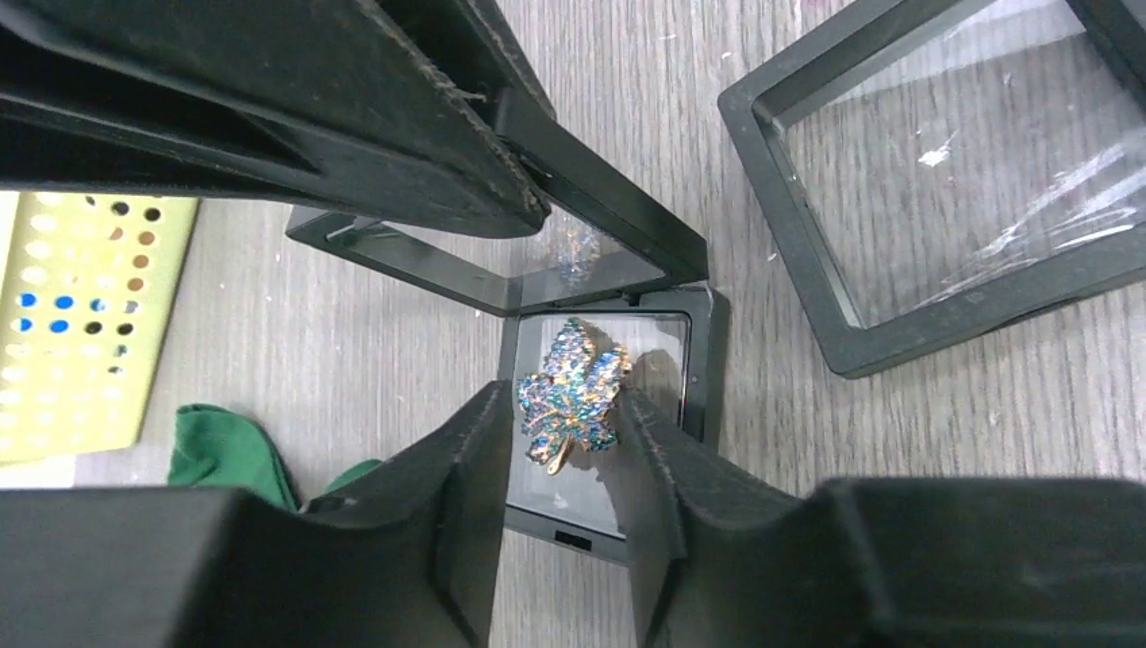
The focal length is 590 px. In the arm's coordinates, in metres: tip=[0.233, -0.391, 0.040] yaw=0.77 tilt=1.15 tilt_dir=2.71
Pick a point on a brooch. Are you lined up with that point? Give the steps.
Brooch: at (573, 392)
Spot straight below the gripper: (565, 397)
Gap right in the picture ≈ 0.003 m
Gap up in the picture ≈ 0.001 m
Picture right, in the arm's axes = (cos(yaw), sin(yaw)) = (cos(0.77), sin(0.77)) = (0.718, 0.696)
Picture up, in the arm's axes = (-sin(yaw), cos(yaw)) = (-0.696, 0.718)
Move = gap right × picture right + gap up × picture up = 0.003 × (0.718, 0.696) + 0.001 × (-0.696, 0.718) = (0.001, 0.003) m
Goal = tip + move = (0.233, -0.391) + (0.001, 0.003) = (0.234, -0.388) m
Distance to move = √(0.001² + 0.003²) = 0.003 m
Lined up (within 0.02 m)? 0.003 < 0.02, so yes
